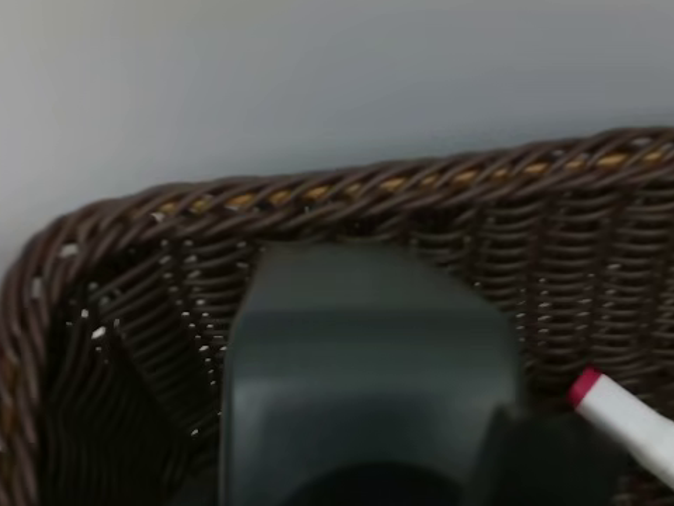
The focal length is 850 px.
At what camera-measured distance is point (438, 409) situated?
103 millimetres

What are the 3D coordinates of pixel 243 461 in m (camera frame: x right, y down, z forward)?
(-0.011, 0.025, 0.102)

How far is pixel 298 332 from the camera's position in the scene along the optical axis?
4.25 inches

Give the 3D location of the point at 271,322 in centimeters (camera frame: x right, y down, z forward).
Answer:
(-0.8, 0.9, 10.9)

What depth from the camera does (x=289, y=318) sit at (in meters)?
0.110

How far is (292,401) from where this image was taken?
4.06 inches

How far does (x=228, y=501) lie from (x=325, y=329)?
0.079ft

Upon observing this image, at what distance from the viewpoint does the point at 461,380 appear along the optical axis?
0.344 ft

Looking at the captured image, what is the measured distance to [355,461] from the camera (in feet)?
0.336

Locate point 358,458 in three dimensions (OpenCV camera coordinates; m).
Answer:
(0.003, 0.025, 0.102)

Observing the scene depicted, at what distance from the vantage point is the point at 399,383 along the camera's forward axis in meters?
0.104

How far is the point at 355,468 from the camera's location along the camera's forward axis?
102 millimetres

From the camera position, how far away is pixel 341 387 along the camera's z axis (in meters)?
0.104
